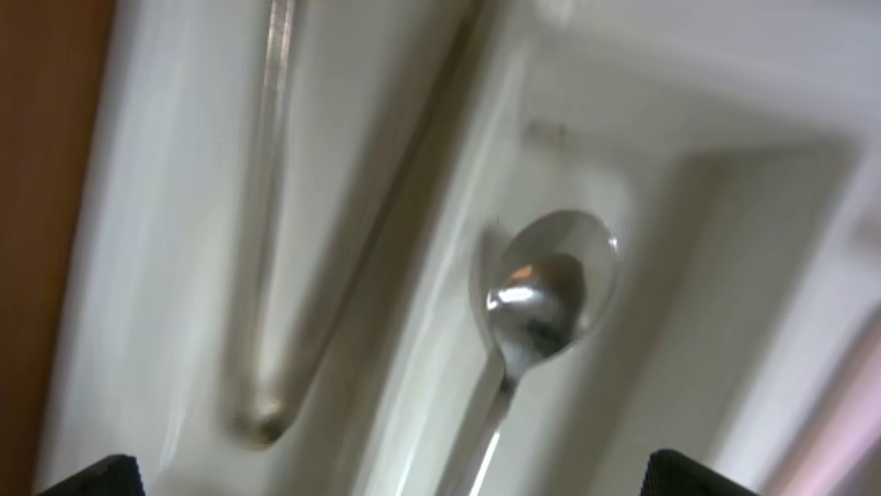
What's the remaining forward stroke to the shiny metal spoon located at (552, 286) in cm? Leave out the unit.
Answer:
11.4
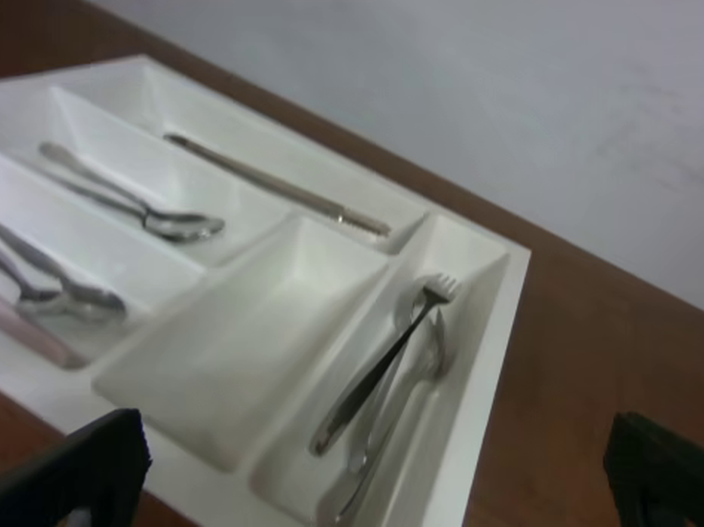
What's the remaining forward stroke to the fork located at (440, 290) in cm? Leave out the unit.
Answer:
27.6
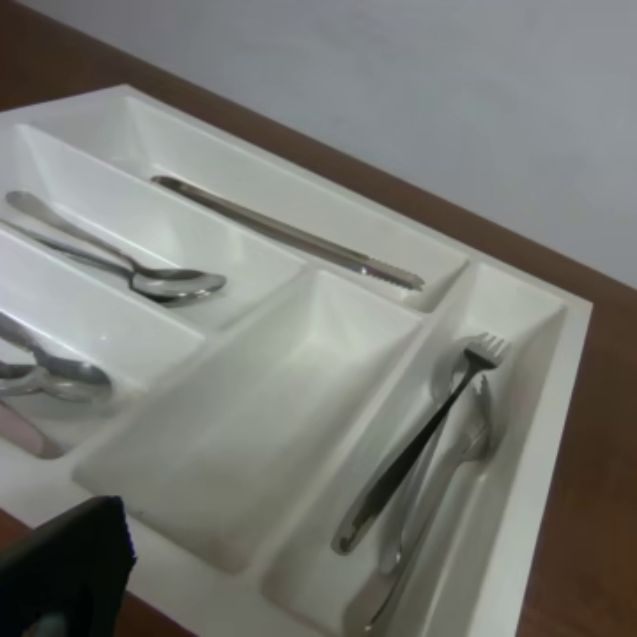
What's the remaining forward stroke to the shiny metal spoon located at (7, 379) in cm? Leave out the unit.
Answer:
17.2
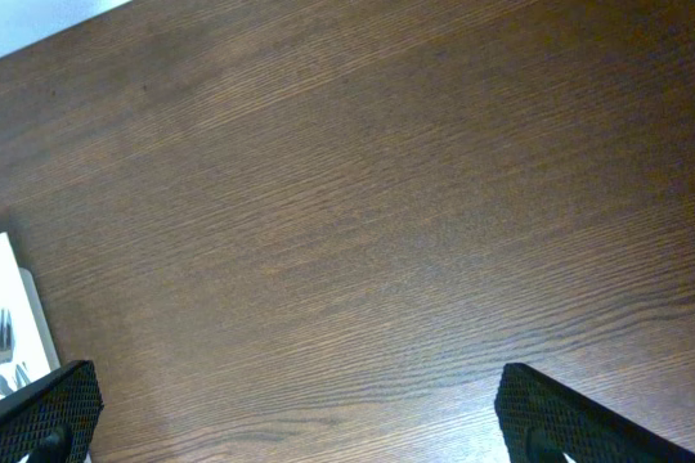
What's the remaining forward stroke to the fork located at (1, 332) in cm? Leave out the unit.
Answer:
21.8
